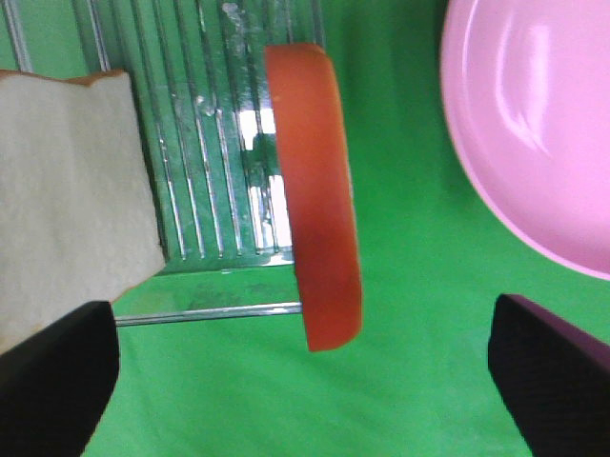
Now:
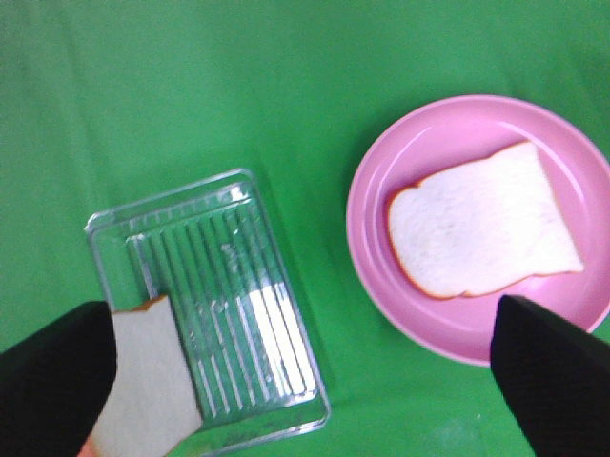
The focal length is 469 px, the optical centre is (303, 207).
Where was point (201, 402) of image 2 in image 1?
[167, 236]
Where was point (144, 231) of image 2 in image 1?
out of view
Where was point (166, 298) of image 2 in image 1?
[124, 77]
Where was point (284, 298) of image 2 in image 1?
hidden
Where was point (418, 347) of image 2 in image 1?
[490, 224]
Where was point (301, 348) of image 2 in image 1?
hidden
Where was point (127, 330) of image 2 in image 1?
[40, 109]
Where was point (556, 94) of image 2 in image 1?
out of view
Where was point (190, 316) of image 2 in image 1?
[161, 113]
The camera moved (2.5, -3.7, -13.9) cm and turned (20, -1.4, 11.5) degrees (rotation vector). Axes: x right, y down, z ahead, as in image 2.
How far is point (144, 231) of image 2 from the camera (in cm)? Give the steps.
Match in image 1: out of view, so can't triangulate
Estimated depth ~ 40.4 cm
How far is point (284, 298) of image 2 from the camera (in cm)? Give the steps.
Match in image 1: hidden, so can't triangulate
Estimated depth ~ 39.2 cm
